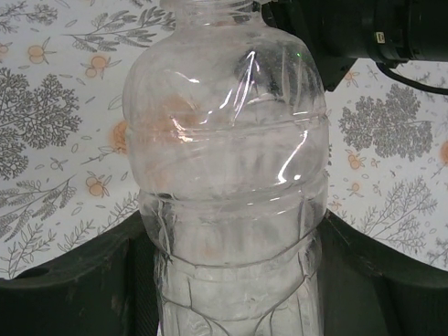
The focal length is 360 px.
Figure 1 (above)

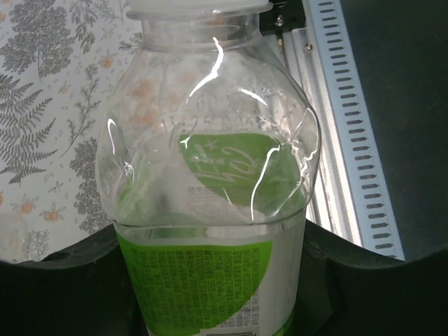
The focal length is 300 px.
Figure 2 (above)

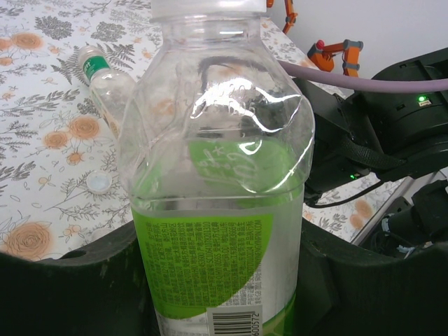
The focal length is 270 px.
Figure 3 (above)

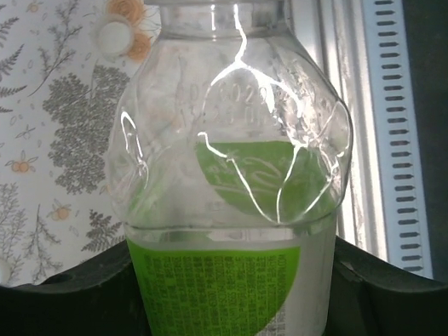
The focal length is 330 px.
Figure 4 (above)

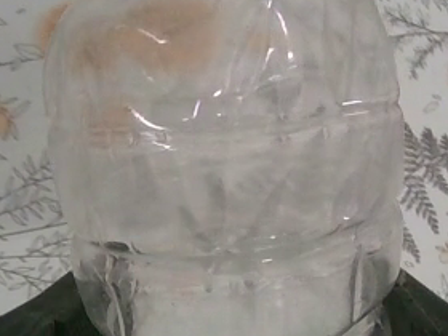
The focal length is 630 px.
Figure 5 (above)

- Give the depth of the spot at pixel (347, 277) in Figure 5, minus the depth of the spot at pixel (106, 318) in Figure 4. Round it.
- 1 inch
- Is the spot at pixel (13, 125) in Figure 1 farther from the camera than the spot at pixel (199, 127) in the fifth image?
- yes
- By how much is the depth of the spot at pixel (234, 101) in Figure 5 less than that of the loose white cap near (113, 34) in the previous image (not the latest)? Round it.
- 10 inches
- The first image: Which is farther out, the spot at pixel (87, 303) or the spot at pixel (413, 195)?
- the spot at pixel (413, 195)
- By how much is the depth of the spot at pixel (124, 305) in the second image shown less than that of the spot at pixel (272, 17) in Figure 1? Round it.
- 5 inches
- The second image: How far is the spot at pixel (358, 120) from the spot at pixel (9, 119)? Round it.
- roughly 17 inches
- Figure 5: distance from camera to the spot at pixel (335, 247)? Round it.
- roughly 4 inches
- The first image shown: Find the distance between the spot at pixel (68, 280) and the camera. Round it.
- roughly 3 inches
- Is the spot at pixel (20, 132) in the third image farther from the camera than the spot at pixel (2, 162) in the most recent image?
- yes
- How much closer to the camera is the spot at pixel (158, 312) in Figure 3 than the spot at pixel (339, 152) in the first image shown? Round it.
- 11 inches
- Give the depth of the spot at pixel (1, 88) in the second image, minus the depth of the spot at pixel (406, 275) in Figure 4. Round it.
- 12 inches
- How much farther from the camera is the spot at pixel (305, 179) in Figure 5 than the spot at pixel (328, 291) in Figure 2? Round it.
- 1 inch
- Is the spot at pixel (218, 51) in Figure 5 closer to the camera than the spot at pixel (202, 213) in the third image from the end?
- no
